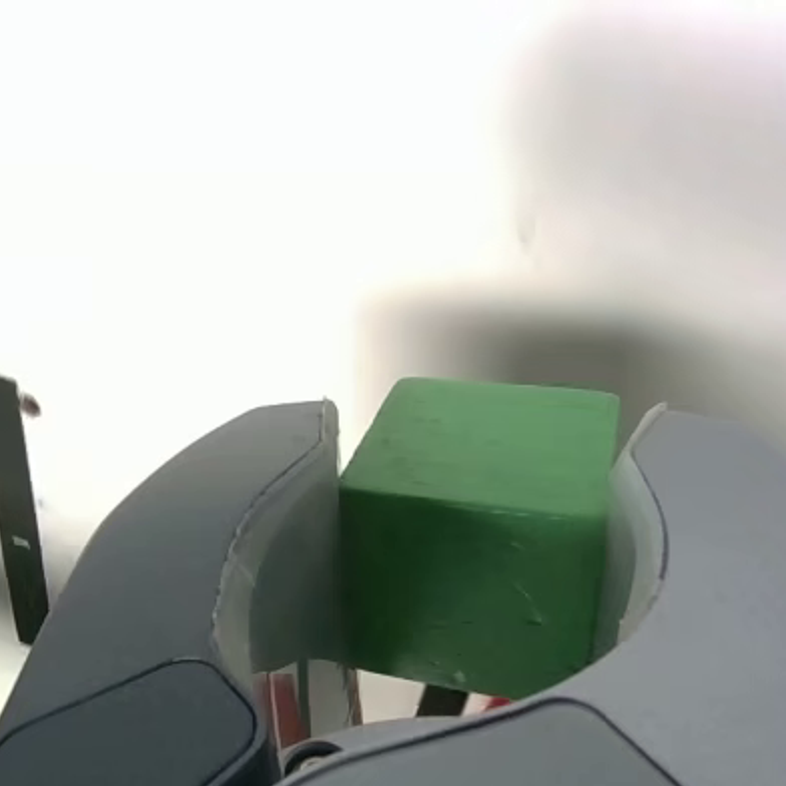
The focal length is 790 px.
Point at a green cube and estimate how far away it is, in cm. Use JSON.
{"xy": [476, 482], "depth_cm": 11.5}
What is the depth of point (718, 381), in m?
0.215
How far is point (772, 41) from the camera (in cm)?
17.0
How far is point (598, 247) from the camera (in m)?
0.204
